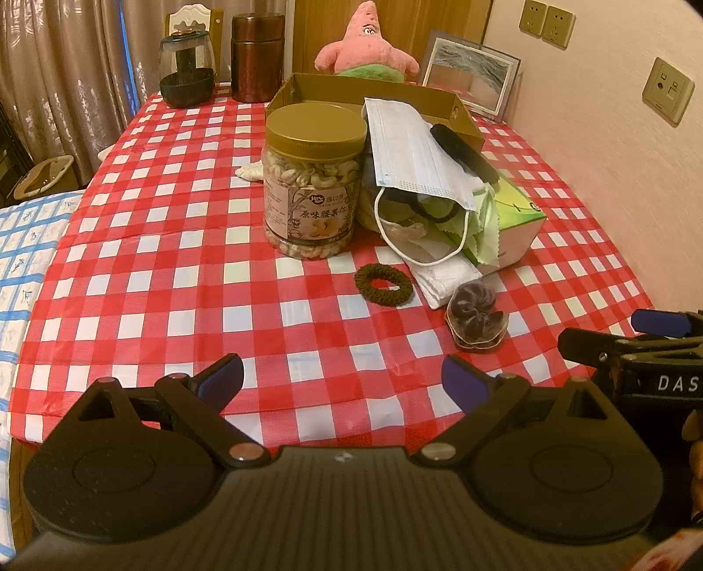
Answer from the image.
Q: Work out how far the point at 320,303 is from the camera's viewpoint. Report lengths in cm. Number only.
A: 30.8
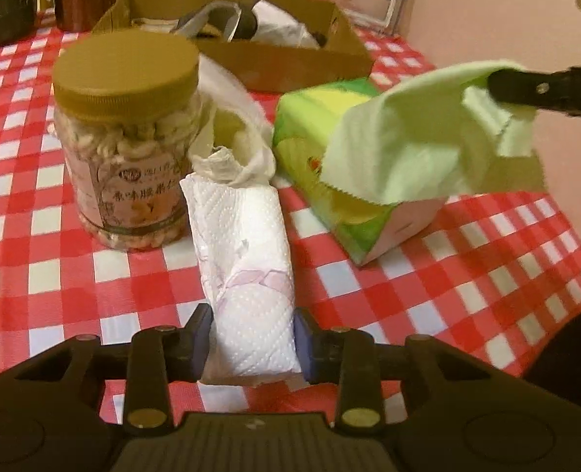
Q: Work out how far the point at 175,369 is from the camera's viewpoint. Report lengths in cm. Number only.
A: 9.5
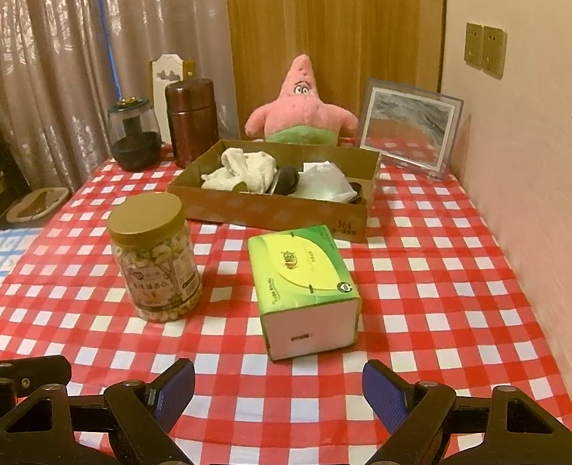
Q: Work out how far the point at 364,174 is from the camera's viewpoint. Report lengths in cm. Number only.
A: 69.3
